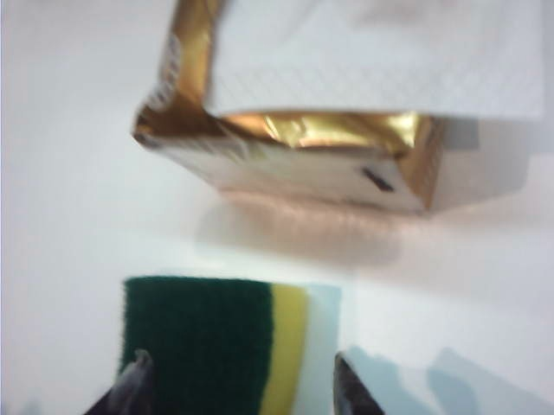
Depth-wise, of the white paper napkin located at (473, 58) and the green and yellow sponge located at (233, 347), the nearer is the white paper napkin.
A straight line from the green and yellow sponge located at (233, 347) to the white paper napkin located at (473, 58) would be 11.4 centimeters long.
